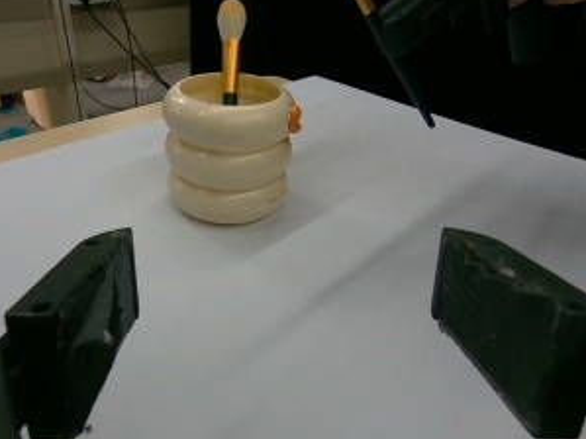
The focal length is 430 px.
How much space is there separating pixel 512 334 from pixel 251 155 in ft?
0.82

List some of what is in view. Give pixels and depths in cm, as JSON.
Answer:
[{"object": "far-off cream pot", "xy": [230, 151], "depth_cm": 30.1}]

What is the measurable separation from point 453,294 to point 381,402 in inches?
6.27

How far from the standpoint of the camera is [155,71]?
1.86 meters

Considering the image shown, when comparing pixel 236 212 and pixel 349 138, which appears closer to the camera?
pixel 236 212

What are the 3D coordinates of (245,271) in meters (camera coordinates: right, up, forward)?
(-0.034, -0.037, 0.302)

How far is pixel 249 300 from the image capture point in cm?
27.9

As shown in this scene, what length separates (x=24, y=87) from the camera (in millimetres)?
1476

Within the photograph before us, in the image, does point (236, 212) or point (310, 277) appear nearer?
point (310, 277)

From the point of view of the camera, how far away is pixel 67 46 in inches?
59.12

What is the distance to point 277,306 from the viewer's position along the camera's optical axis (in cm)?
27.7

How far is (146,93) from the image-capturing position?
212.5 centimetres

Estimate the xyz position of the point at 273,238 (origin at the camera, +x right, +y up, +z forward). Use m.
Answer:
(-0.016, -0.015, 0.338)

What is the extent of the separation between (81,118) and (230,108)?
1656mm

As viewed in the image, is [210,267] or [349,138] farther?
[349,138]

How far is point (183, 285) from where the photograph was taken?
0.929 feet

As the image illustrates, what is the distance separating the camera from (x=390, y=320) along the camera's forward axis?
0.28 meters

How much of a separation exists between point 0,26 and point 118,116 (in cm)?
119.4
